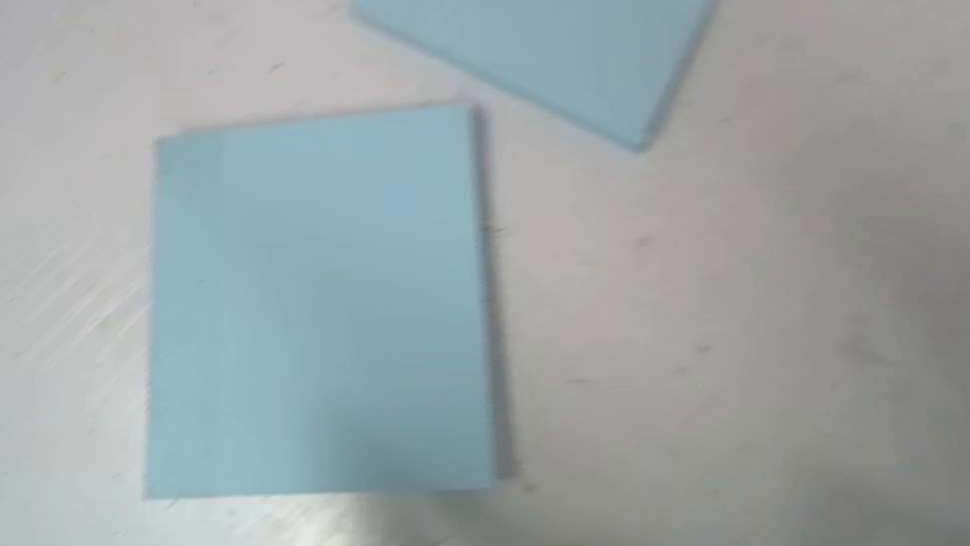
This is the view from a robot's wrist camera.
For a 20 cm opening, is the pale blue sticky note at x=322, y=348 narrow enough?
Yes.
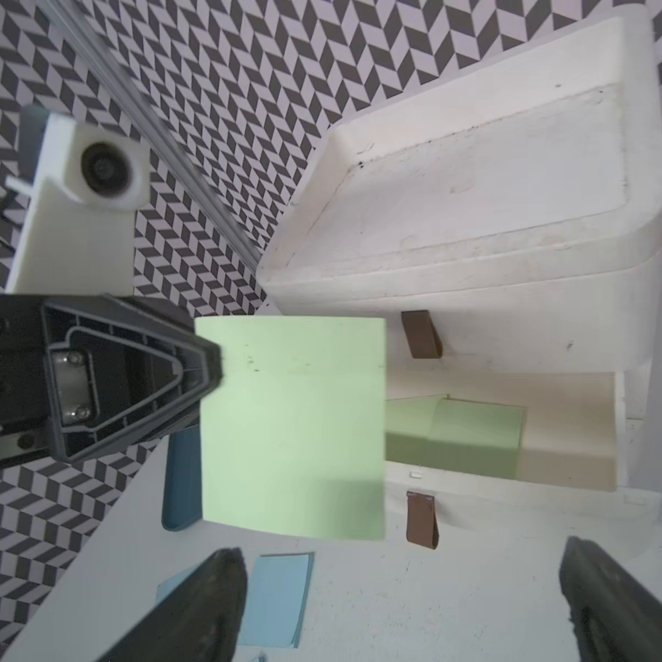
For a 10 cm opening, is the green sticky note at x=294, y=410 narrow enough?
Yes.
